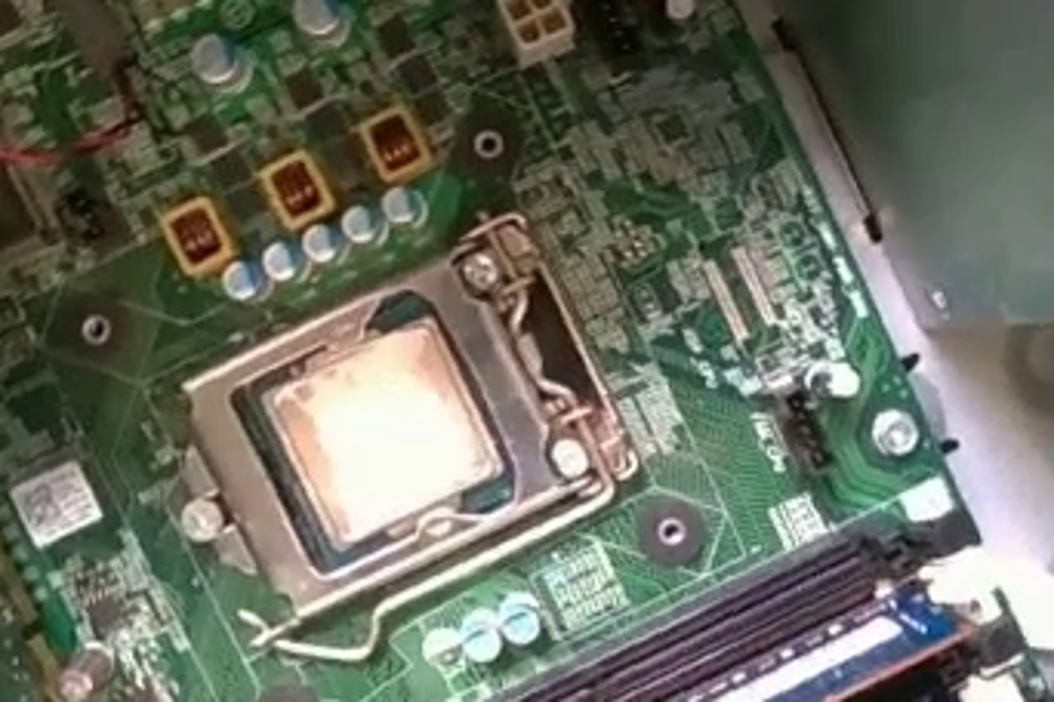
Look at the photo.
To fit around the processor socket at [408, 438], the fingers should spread 0.051 m.
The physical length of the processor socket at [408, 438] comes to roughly 0.072 m.
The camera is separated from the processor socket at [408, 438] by 0.208 m.
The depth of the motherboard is 0.209 m.
